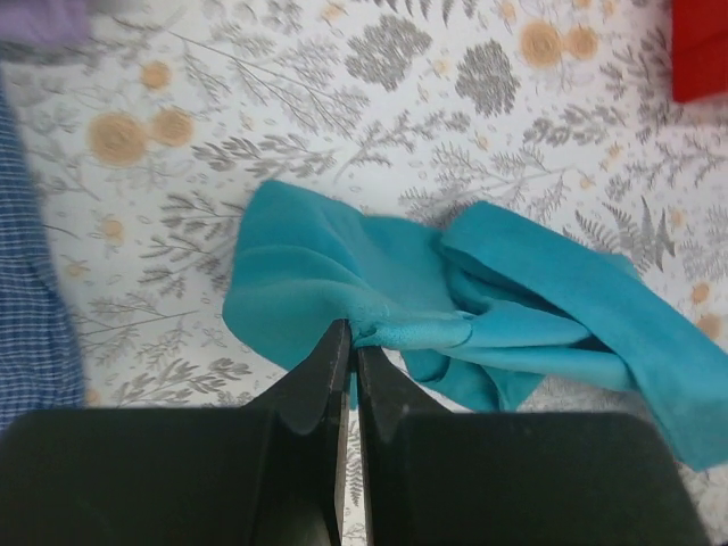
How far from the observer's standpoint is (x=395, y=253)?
354mm

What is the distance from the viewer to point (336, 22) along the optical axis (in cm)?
35.1

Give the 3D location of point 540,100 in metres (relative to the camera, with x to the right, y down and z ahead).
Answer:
(0.164, -0.156, 0.390)

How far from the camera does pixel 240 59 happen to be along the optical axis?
34.0cm

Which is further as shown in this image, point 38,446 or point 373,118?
point 373,118

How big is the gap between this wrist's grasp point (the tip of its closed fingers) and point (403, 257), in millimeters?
213

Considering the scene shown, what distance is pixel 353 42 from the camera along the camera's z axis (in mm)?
355

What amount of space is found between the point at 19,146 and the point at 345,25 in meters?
0.253

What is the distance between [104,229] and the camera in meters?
0.333

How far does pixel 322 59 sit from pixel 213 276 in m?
0.192

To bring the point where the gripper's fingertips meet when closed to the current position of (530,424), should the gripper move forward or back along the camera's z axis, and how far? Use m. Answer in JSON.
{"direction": "back", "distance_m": 0.117}

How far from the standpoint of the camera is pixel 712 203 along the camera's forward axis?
43.5cm

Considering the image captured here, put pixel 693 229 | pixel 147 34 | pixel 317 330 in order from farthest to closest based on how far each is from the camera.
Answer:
pixel 693 229 > pixel 147 34 > pixel 317 330

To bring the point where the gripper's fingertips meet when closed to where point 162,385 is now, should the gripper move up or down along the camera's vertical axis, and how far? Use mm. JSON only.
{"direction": "down", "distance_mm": 67}

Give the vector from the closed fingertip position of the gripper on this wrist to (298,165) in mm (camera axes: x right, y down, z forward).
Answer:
(-44, -107, 207)

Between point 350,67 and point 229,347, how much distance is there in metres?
0.245

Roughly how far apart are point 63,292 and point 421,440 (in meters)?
0.373

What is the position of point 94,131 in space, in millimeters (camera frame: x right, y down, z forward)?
(-192, -108, 326)

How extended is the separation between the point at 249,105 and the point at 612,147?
0.326 meters

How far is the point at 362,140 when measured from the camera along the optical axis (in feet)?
1.194

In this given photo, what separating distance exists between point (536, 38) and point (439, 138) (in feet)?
0.412

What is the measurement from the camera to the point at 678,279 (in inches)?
17.14

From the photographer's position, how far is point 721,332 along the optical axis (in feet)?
1.482

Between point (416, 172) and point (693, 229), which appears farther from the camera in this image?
point (693, 229)

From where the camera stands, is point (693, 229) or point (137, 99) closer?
point (137, 99)

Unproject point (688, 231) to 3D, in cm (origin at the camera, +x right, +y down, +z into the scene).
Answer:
(32.8, -4.5, 43.3)

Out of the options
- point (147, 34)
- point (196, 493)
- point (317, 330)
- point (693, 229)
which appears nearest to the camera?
point (196, 493)
